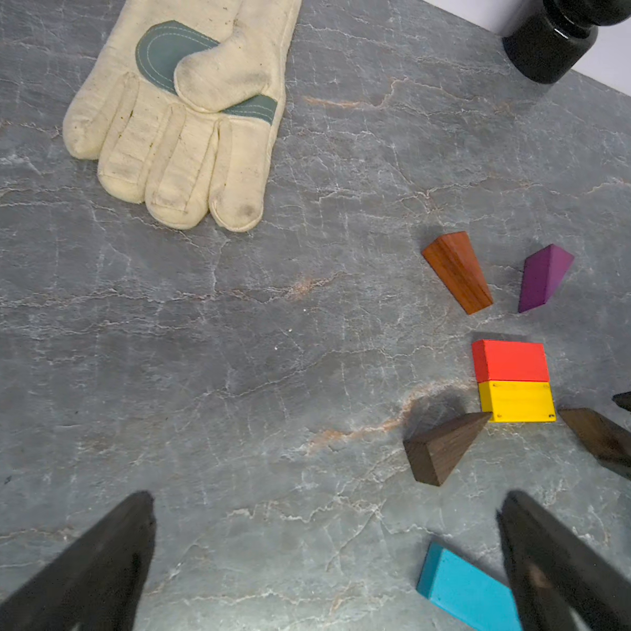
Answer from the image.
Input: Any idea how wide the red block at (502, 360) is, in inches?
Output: 1.2 inches.
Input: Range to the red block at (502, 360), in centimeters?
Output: 28.0 centimeters.
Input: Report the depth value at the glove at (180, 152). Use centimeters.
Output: 24.9 centimeters.
